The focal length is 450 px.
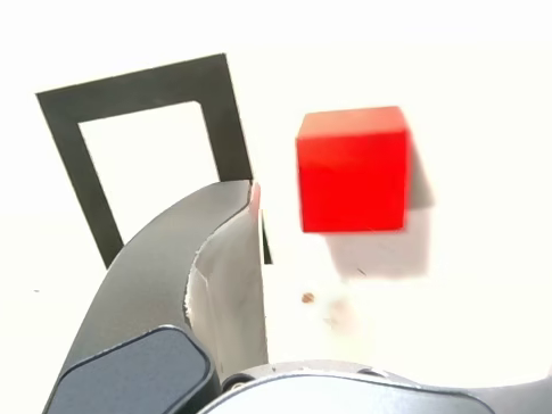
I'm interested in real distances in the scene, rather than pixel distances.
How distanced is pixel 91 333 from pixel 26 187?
18.9 centimetres

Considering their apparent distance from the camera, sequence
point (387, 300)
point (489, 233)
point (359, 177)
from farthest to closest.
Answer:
point (387, 300)
point (489, 233)
point (359, 177)

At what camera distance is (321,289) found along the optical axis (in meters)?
0.229

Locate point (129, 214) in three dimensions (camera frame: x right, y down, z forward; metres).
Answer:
(-0.076, 0.004, 0.226)

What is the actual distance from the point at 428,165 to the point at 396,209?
0.045 m

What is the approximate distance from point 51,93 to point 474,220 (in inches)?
7.95

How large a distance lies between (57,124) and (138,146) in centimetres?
4.1

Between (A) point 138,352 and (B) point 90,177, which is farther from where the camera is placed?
(B) point 90,177

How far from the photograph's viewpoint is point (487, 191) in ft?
0.644

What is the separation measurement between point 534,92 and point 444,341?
128 mm

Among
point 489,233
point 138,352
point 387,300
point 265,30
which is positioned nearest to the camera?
point 138,352

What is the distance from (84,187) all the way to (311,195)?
0.126 meters

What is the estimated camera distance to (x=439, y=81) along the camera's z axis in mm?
180

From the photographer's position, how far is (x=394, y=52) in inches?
7.02

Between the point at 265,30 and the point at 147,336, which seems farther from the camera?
the point at 265,30

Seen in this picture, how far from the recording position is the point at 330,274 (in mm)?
225

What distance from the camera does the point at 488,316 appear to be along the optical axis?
222 mm

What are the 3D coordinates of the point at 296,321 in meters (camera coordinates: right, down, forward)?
(0.011, 0.062, 0.240)

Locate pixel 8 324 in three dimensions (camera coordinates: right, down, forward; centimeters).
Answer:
(-17.4, 7.6, 27.6)

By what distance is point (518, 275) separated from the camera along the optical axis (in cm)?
21.1

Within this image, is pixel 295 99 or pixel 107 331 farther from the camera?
pixel 295 99

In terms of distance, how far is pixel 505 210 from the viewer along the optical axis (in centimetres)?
19.8

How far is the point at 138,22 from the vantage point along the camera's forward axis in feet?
0.611
